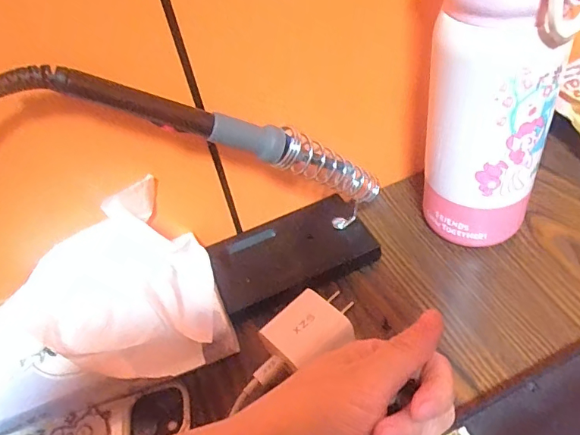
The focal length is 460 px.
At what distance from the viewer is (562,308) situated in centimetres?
28.3

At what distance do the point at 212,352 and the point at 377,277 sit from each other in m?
0.121

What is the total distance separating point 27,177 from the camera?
0.925ft

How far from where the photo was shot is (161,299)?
264mm

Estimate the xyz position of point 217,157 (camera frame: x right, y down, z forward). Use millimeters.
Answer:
(-46, -39, 300)

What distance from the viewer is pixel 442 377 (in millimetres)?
194

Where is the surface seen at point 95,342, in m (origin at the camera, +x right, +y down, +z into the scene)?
(-0.102, 0.066, 0.251)

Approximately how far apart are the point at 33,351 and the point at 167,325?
0.231 ft

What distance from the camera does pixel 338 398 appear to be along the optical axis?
0.185 metres

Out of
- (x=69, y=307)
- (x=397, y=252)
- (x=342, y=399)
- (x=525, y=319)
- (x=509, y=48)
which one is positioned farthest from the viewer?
(x=397, y=252)

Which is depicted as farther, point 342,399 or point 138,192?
point 138,192

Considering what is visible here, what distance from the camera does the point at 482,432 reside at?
226mm

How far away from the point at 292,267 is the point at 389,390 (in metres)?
0.147

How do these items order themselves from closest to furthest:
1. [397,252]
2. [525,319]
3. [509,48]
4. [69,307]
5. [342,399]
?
[342,399] → [509,48] → [69,307] → [525,319] → [397,252]

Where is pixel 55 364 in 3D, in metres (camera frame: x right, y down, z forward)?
(-0.128, 0.081, 0.263)

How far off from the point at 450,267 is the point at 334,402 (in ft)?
0.555

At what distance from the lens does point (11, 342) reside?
0.841 ft

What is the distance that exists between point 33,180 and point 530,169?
30.2 cm

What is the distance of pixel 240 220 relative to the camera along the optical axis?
34.0cm

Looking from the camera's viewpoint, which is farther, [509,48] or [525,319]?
[525,319]

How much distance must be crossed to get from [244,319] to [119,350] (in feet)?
0.266

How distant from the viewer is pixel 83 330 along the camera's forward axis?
0.818 feet

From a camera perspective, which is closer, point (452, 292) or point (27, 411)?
point (27, 411)
